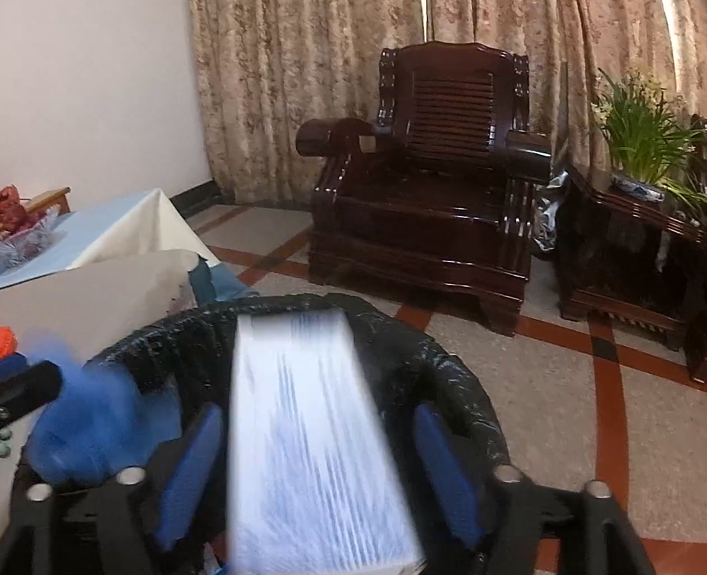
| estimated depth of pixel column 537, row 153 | 78 centimeters |
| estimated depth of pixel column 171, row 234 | 100 centimeters |
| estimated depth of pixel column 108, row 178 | 173 centimeters |
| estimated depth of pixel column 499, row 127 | 132 centimeters |
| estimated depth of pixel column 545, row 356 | 98 centimeters |
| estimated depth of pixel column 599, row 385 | 84 centimeters |
